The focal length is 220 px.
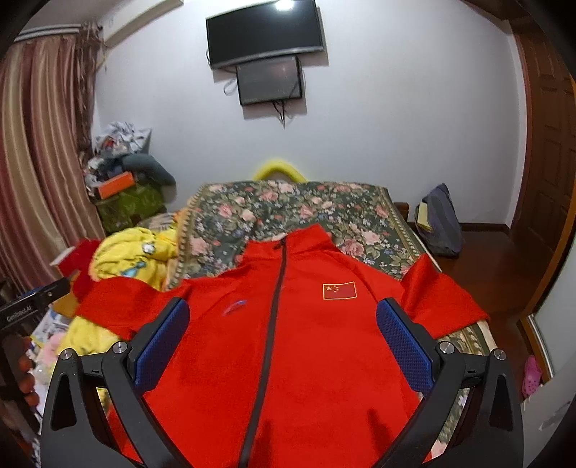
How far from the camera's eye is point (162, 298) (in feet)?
1.573

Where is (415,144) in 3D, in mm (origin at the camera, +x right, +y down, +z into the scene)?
(881, -608, 1166)

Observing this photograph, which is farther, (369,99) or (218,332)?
(369,99)

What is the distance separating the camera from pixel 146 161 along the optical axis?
131.7cm

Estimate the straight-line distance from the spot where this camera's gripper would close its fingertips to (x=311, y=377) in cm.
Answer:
18.2

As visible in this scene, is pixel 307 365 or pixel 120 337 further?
pixel 120 337

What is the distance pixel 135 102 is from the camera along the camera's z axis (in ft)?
4.131

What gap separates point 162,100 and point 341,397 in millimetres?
1870

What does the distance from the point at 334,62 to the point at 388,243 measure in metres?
1.167

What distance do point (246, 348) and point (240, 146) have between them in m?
1.359

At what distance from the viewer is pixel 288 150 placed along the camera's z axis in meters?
1.359

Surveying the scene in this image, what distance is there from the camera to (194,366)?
278mm

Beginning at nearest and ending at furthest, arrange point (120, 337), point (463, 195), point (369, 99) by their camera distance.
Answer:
1. point (120, 337)
2. point (369, 99)
3. point (463, 195)

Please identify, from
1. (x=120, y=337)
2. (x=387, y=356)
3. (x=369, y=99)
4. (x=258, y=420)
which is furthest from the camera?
(x=369, y=99)

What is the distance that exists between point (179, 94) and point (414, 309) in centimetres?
174.6

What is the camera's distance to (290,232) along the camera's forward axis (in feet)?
1.980

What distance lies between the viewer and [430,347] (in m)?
0.064

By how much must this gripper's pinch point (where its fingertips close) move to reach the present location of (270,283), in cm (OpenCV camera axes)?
(-2.3, 5.3, 30.0)

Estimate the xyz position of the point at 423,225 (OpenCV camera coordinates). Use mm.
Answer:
(915, -77, 1223)

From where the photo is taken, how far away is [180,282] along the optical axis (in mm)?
562

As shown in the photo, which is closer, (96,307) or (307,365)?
(307,365)

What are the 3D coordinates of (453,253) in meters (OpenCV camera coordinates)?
(1.096, 0.098, 1.101)

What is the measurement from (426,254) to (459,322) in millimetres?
143

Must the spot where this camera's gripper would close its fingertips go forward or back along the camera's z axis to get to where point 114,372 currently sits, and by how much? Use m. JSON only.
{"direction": "back", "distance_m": 0.081}

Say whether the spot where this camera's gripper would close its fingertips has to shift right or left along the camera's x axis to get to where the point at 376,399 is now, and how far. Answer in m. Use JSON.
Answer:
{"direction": "right", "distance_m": 0.110}

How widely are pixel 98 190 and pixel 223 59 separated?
125.1 cm

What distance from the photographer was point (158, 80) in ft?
3.809
